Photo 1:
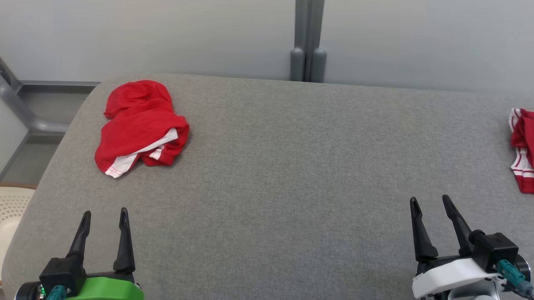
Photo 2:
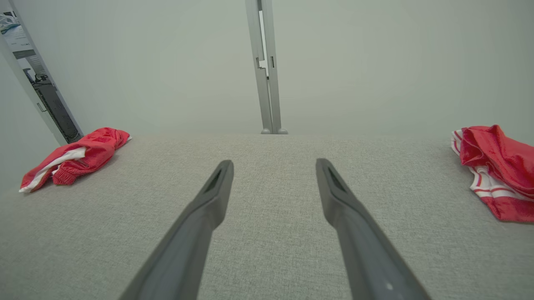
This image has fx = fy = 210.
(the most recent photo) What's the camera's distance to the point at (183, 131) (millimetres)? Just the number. 905
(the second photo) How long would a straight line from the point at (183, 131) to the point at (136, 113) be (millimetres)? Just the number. 233
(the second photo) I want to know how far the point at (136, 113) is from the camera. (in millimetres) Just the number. 912
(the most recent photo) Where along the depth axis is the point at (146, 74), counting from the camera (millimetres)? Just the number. 808
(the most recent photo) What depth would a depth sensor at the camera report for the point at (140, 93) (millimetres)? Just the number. 857
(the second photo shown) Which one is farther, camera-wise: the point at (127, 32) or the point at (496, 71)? point at (127, 32)
